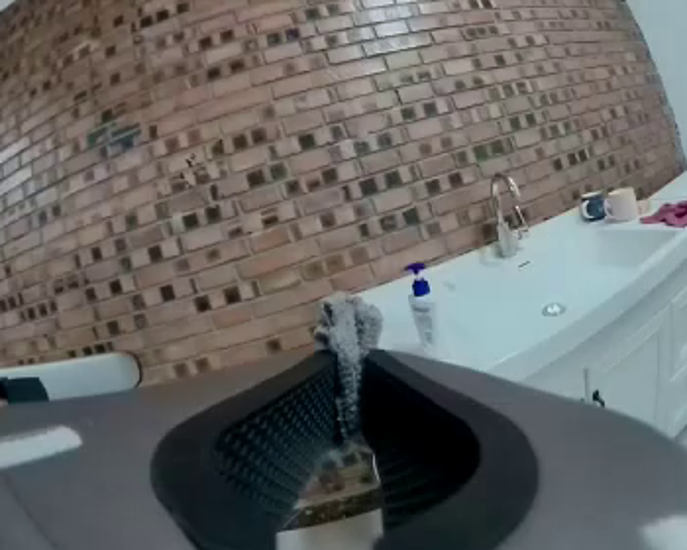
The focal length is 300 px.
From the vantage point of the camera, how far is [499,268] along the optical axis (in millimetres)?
784

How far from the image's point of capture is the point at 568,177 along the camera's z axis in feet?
2.773

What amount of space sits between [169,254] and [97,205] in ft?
0.998

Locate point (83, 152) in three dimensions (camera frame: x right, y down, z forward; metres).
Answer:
(-0.855, -0.350, 0.730)

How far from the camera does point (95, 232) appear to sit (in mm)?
784

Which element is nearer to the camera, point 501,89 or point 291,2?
point 291,2

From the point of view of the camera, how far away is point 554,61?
0.759 meters

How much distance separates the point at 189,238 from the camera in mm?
809

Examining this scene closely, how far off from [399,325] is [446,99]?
0.686 meters

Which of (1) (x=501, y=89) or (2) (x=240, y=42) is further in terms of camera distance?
(1) (x=501, y=89)

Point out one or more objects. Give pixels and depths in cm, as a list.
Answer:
- bottle (421, 303): 49.2 cm
- small grey tuft (350, 334): 11.4 cm

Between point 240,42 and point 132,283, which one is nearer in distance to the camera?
point 240,42

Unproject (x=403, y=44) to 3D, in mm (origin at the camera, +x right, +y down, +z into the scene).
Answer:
(187, -712, 732)

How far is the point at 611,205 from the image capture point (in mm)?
694

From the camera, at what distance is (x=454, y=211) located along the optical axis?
84.4 cm

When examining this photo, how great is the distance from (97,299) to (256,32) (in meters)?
0.989

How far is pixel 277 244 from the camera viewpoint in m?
0.830

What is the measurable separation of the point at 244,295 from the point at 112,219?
0.482 metres
